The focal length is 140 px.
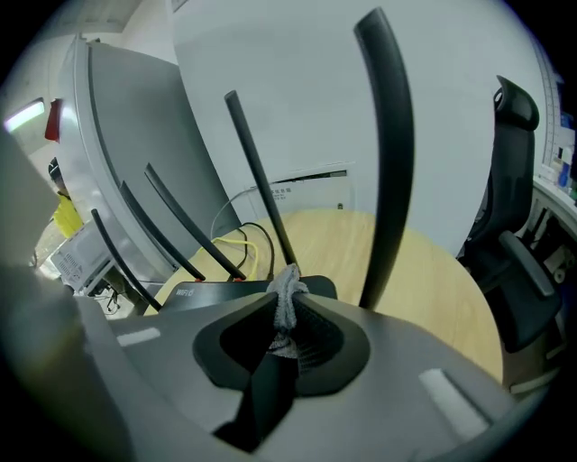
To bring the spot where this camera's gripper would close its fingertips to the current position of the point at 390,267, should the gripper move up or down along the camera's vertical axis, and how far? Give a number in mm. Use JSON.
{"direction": "up", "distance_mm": 34}

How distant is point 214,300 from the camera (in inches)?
5.54

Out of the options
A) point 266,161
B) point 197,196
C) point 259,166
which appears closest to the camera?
point 259,166

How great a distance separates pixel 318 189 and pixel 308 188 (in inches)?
1.00

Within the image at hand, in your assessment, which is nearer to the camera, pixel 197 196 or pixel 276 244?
pixel 276 244

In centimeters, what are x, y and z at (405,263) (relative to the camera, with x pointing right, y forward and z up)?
(16.6, 15.3, -5.2)

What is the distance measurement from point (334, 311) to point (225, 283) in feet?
0.460

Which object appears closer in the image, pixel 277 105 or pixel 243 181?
pixel 277 105

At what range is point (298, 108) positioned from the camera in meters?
0.245

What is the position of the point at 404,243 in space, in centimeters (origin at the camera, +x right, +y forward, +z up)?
(18.9, 18.0, -2.6)

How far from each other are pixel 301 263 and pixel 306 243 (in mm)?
47

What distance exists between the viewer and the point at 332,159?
0.968ft

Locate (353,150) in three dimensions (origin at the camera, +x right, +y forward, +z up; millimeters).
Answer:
(149, 266, 174)

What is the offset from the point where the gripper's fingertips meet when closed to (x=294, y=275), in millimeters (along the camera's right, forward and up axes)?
(13, 7, 11)

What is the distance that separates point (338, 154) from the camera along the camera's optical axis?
284 millimetres

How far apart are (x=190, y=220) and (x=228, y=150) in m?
0.310

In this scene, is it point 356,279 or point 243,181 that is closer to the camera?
point 356,279

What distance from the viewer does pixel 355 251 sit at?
0.664ft

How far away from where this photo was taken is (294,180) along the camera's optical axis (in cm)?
35.2

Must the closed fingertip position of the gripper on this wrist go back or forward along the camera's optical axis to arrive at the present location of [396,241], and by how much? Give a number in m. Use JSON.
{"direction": "back", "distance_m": 0.060}

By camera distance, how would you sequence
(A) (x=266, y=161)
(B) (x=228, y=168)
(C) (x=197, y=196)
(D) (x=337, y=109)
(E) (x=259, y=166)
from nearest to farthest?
(E) (x=259, y=166) → (D) (x=337, y=109) → (A) (x=266, y=161) → (B) (x=228, y=168) → (C) (x=197, y=196)

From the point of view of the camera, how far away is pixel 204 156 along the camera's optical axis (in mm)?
520

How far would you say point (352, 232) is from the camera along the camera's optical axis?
0.239 m

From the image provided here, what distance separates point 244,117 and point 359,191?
0.321 m

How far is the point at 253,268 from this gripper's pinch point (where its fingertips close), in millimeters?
120

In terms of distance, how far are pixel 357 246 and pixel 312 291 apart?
0.128 m

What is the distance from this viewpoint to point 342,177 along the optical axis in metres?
0.293
